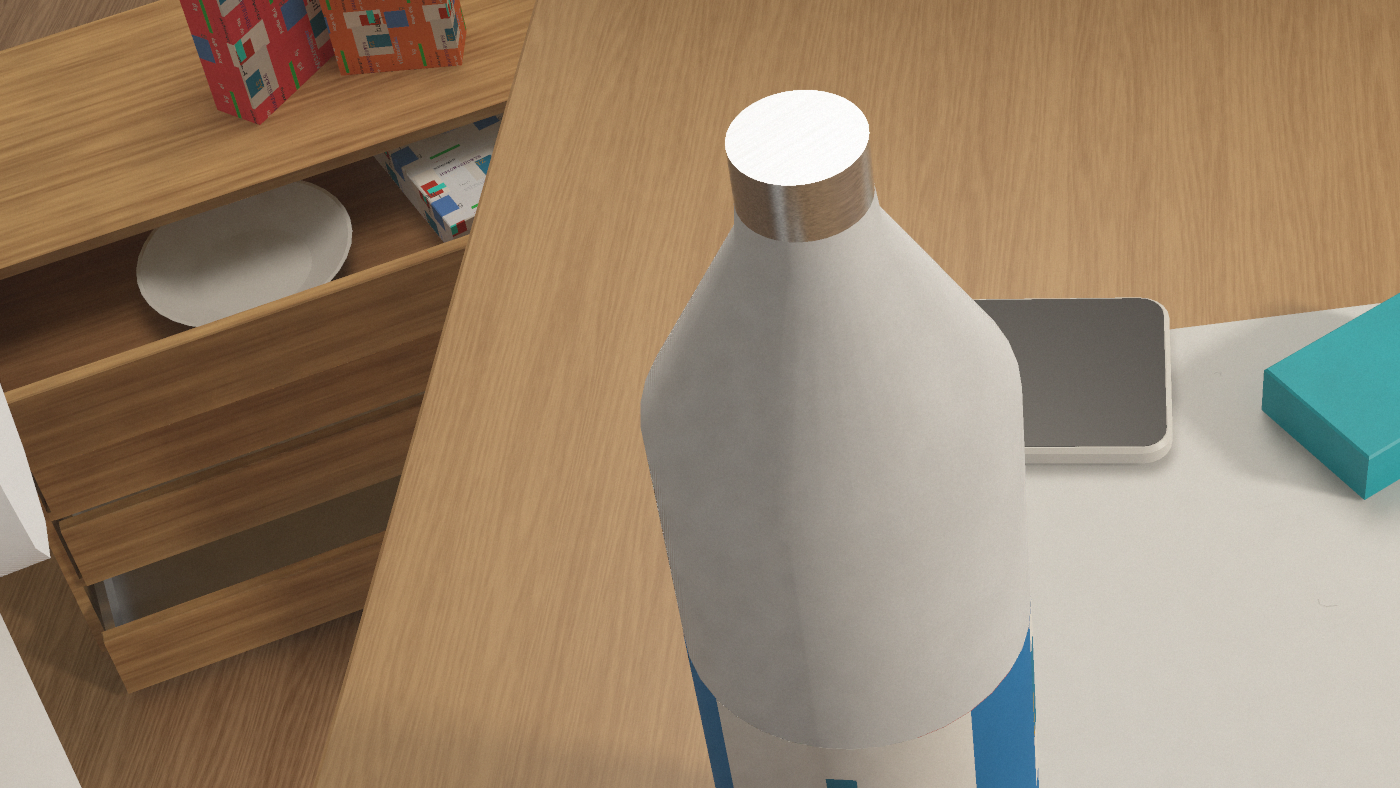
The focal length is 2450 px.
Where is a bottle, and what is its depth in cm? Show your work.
Location: (842, 485)
Edge pixels: (645, 450), (1023, 434)
Span in the image = √((1023 − 645)² + (450 − 434)²) = 378 px
Real span ≈ 8.5 cm
Distance = focal length × real span ÷ span in the image = 2450 × 8.5 ÷ 378 = 55.1 cm
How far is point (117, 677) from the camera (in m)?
1.986
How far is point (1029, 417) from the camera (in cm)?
85.4
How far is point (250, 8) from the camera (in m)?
1.741
